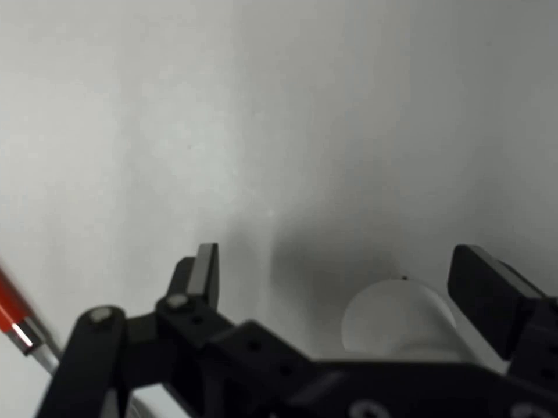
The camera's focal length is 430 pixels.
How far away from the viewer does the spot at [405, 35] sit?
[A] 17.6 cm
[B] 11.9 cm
A
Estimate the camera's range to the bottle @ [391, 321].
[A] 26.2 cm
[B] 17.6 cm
B
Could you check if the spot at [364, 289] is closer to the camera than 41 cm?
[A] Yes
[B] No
A
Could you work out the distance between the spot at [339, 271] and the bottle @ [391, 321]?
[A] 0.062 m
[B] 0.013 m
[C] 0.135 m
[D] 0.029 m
D
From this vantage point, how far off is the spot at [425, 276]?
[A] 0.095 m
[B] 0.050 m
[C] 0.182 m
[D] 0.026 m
C
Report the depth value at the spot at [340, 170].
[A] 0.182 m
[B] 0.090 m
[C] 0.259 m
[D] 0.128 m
A
